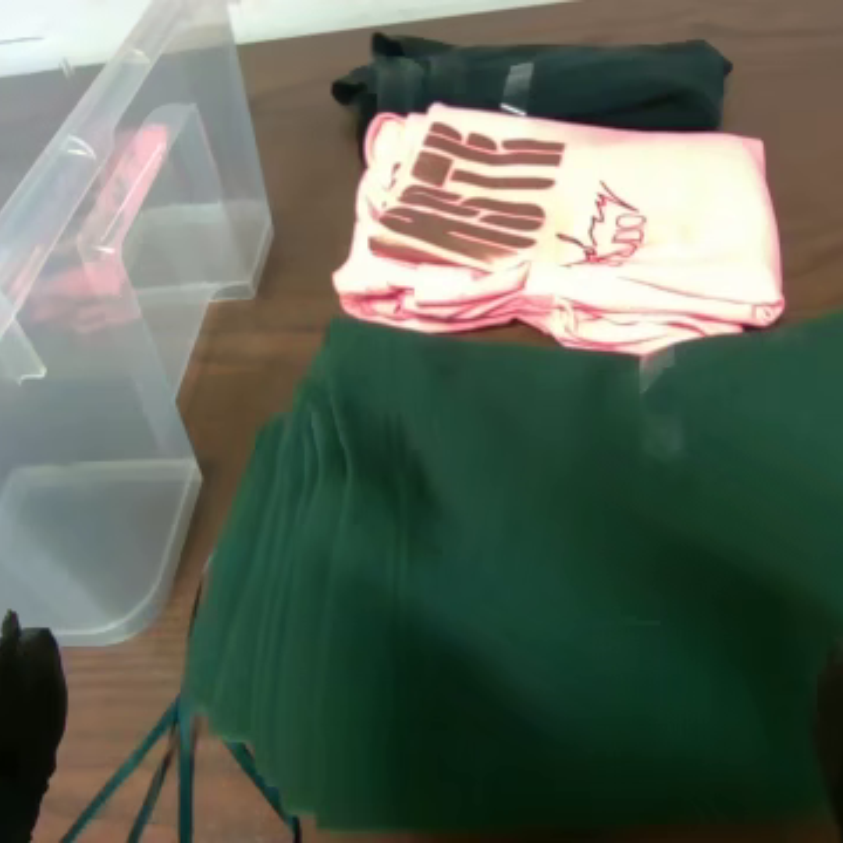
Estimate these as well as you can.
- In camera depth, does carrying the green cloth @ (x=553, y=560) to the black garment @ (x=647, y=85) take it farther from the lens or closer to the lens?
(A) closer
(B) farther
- B
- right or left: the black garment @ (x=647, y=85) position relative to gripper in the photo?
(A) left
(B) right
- B
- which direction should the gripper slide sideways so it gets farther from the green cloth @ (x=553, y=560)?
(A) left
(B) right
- A
